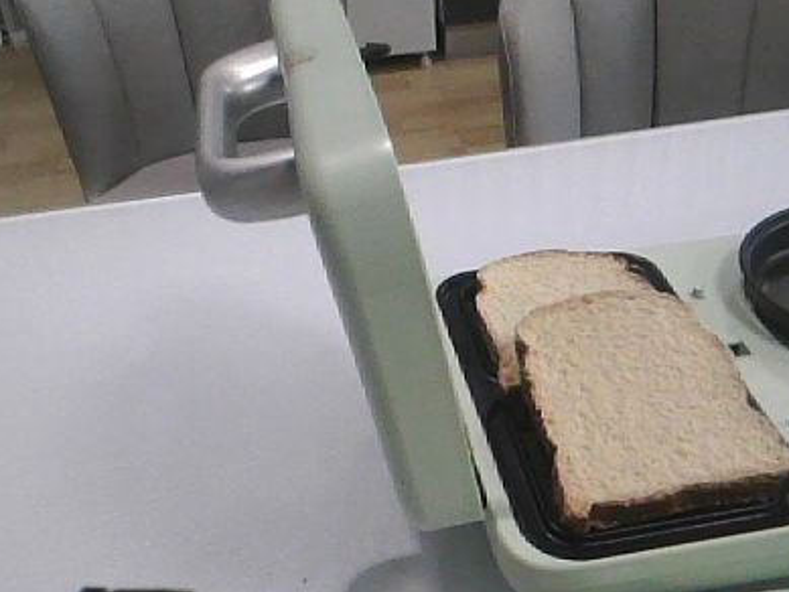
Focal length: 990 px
Does the bread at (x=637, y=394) stay within the width that fits between gripper fingers opened to 55 millimetres?
Answer: No.
Does the bread have to move left or right to be centred horizontally in the picture?
Answer: Left.
